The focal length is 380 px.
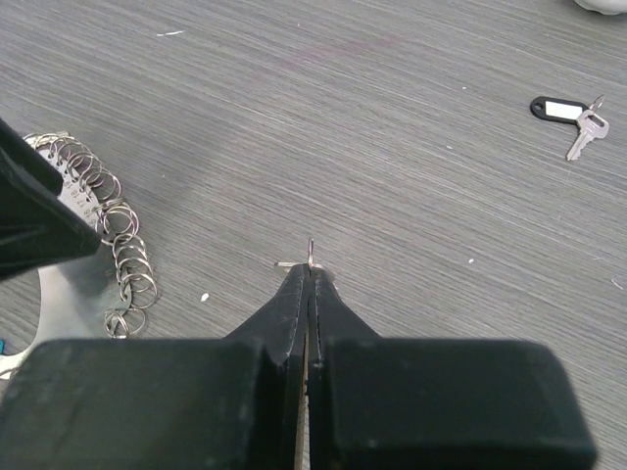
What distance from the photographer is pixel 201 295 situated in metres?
0.236

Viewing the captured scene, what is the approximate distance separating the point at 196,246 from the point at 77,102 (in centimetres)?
16.1

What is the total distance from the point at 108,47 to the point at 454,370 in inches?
15.06

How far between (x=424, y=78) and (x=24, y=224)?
0.956ft

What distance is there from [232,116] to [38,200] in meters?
0.166

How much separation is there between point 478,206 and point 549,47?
18.5cm

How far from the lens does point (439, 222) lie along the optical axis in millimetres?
261

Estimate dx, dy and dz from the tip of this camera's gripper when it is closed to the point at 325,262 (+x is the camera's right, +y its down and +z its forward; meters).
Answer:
(0.010, 0.000, 0.098)

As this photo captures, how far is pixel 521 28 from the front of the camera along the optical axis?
1.128 ft

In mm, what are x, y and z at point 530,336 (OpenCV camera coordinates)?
(131, 62, 231)

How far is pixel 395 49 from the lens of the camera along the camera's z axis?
32.9cm

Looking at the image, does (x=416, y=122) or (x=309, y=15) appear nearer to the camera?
(x=416, y=122)

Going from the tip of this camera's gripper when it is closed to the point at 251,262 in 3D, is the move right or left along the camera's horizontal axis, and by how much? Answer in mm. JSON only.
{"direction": "left", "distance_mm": 38}

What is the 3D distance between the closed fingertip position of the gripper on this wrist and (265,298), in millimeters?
94

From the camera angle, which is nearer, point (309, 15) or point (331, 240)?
point (331, 240)

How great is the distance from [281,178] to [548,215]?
0.618ft

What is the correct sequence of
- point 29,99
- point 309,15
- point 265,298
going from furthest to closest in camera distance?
point 309,15 → point 29,99 → point 265,298

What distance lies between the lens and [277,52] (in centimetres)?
32.3

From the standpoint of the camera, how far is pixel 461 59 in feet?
1.068

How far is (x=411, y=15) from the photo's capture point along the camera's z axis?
347 mm

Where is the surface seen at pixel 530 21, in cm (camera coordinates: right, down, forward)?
(19.8, -19.6, 34.8)

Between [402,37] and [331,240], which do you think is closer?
[331,240]

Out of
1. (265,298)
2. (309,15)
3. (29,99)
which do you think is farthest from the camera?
(309,15)

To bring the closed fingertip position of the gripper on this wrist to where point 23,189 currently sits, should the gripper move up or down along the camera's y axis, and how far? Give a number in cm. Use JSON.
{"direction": "up", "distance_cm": 3.5}

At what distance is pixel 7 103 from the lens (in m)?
0.293

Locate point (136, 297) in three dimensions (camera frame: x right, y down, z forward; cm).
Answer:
(-11.0, 3.9, 23.5)

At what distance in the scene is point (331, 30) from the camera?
33.6cm
